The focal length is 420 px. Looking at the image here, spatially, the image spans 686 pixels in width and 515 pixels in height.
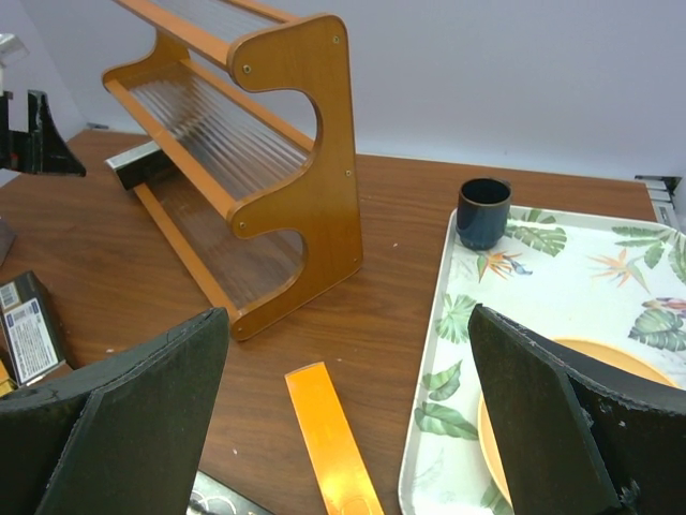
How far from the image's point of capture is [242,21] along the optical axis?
0.404 meters

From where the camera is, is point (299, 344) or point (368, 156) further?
point (368, 156)

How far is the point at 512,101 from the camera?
25.97 inches

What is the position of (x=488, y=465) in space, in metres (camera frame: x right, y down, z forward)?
(0.116, 0.170, 0.355)

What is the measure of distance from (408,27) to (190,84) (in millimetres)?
350

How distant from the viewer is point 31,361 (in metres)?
0.444

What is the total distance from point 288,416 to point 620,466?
1.297ft

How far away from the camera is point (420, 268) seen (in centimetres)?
55.6

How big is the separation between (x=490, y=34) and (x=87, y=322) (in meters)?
0.677

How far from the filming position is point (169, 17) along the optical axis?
42.6cm

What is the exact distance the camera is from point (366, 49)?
669 millimetres

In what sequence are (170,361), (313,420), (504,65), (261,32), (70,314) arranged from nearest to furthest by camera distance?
(170,361), (261,32), (313,420), (70,314), (504,65)

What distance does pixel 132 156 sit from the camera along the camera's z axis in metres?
0.687

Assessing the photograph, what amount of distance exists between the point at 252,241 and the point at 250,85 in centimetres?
31.1

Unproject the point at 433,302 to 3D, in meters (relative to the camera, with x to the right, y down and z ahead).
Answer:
(0.095, 0.044, 0.491)

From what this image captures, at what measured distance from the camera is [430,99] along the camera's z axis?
69.5cm

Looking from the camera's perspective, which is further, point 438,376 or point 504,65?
point 504,65

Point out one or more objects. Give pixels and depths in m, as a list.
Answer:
- tray (579, 302): 0.493 m
